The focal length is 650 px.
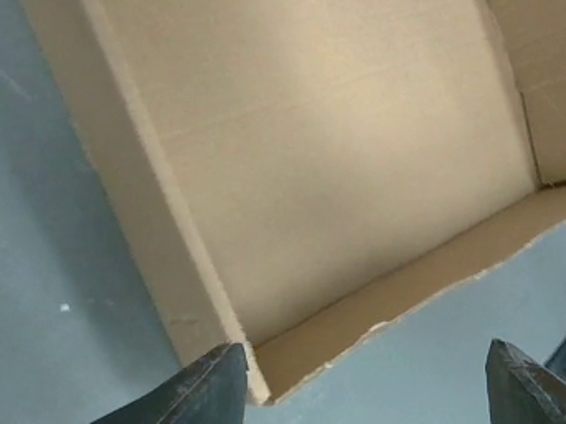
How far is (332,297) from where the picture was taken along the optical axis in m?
0.305

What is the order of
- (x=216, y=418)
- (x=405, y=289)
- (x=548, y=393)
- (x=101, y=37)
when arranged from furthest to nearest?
(x=405, y=289), (x=101, y=37), (x=216, y=418), (x=548, y=393)

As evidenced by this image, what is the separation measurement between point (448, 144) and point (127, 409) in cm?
28.5

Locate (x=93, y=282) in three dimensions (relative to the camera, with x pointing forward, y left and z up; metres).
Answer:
(0.252, 0.071, -0.027)

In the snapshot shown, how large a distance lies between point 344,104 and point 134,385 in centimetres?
16.4

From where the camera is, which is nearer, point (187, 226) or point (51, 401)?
point (187, 226)

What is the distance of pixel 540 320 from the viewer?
381 mm

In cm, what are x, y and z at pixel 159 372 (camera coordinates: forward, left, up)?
(26.0, 4.9, -6.4)

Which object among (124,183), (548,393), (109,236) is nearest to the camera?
(548,393)

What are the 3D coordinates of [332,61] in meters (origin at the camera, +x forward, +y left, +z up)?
(0.321, -0.025, 0.073)

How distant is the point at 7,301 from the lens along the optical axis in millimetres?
237

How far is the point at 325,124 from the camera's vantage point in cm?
31.5

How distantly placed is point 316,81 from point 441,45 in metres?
0.091

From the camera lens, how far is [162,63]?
278 mm

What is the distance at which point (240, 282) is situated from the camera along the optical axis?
11.14 inches

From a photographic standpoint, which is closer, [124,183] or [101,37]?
[101,37]

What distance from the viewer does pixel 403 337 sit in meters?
0.325

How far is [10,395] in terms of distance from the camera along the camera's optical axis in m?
0.233

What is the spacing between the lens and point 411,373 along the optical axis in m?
0.325

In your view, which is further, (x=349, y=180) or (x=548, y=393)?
(x=349, y=180)

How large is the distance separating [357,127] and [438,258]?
0.078 m

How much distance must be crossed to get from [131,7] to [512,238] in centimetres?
20.9

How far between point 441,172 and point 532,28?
3.98 inches
